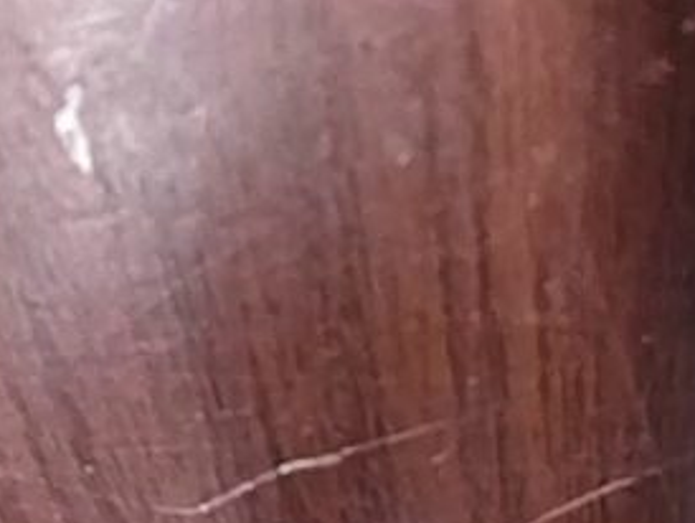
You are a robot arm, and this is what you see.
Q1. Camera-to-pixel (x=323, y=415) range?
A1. Approx. 2.7 inches.

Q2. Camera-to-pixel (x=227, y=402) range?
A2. Approx. 2.7 inches.

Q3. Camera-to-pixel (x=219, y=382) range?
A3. Approx. 2.7 inches.

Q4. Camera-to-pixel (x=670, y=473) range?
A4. Approx. 2.7 inches.

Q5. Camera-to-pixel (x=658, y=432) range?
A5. Approx. 2.7 inches.

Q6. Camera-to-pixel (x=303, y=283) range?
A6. Approx. 2.5 inches.

